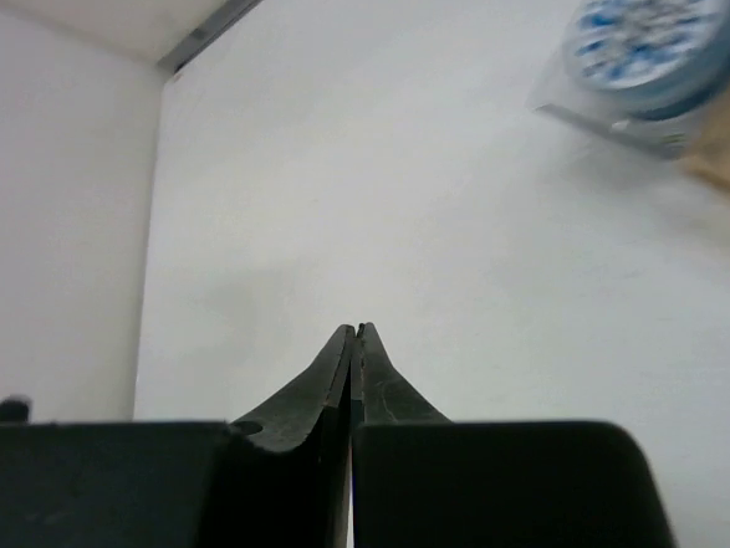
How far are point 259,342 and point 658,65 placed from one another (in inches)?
16.10

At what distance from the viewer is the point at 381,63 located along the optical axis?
1.400ft

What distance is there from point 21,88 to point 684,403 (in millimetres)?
805

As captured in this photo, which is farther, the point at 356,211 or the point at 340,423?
the point at 356,211

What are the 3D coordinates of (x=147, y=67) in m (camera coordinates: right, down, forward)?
(-0.341, -0.324, 0.769)

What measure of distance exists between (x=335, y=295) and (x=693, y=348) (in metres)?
0.266

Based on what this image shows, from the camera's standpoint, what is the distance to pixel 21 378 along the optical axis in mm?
638

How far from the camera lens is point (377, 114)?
0.419 m

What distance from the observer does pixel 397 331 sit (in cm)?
36.9

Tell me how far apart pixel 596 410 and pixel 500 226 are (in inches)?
4.93

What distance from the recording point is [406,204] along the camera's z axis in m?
0.381

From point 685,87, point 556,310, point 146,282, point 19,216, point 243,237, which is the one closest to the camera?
point 685,87

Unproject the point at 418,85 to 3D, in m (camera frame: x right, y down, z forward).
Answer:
(0.043, -0.151, 0.391)

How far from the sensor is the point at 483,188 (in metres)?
0.334

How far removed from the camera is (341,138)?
1.475ft

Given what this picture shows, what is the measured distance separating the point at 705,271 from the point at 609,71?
111 mm

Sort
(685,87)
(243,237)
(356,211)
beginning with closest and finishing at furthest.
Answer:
(685,87) → (356,211) → (243,237)

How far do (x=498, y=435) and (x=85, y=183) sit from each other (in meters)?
0.794

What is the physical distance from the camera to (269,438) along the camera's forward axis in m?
0.069

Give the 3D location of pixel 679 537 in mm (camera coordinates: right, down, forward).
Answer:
(149, 125, 229)

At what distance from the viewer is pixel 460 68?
14.25 inches

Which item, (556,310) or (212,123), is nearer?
(556,310)
